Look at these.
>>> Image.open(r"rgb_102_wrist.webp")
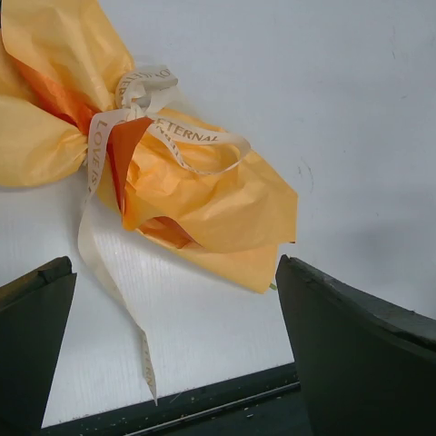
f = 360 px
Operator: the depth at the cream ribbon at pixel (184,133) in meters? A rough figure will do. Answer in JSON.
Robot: {"answer_m": 0.34}
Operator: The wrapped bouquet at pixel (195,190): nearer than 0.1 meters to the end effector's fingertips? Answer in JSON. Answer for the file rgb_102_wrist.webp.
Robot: {"answer": false}
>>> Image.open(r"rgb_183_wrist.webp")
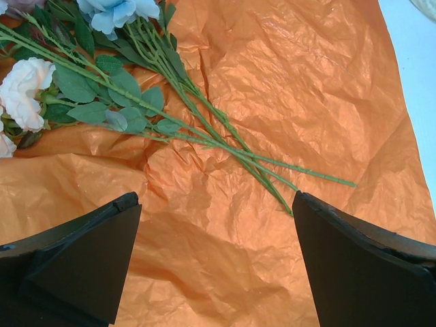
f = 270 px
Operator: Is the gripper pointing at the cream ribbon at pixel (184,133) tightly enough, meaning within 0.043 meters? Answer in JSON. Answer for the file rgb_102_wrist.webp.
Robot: {"answer": false}
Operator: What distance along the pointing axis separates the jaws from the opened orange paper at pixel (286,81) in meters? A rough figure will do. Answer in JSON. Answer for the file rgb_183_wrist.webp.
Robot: {"answer_m": 0.23}
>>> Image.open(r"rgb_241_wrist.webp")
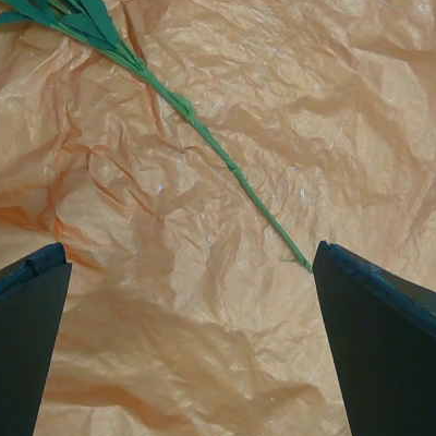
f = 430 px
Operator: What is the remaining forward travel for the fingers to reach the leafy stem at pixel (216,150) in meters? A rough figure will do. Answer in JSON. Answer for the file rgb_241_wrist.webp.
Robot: {"answer_m": 0.16}
